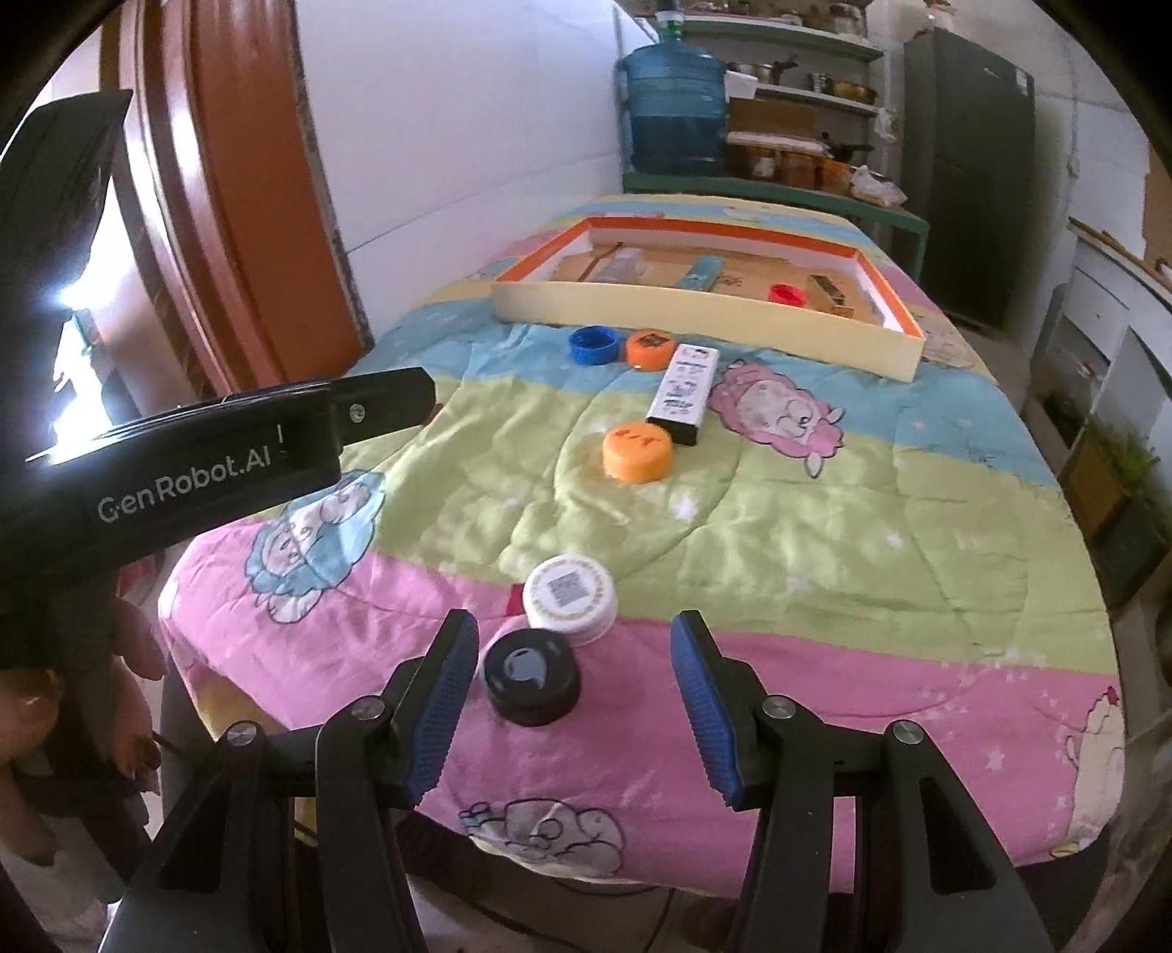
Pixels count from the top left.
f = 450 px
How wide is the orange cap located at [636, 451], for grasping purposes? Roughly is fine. Around 3 centimeters
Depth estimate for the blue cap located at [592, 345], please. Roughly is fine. Around 27 centimeters
